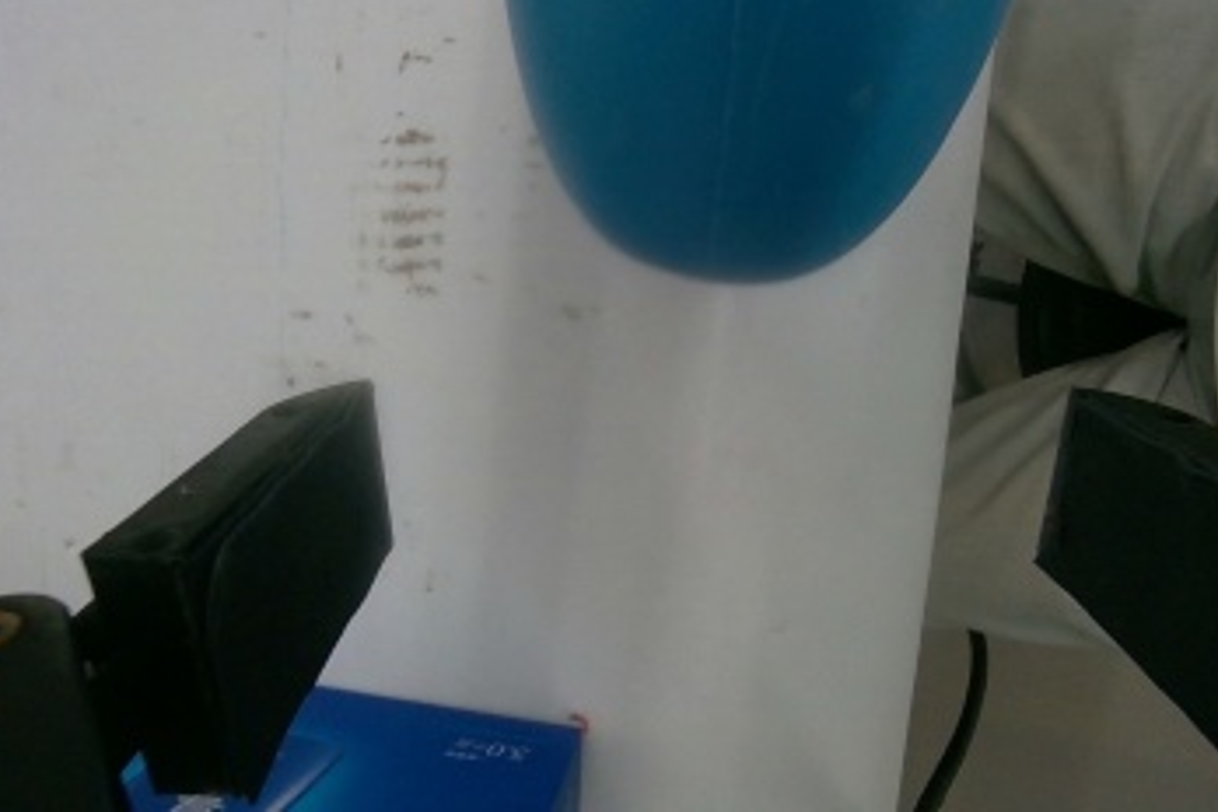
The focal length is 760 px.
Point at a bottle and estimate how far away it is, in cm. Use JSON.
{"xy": [761, 113], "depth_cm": 6.9}
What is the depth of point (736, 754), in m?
0.34
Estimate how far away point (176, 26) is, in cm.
34.0
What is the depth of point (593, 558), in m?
0.34
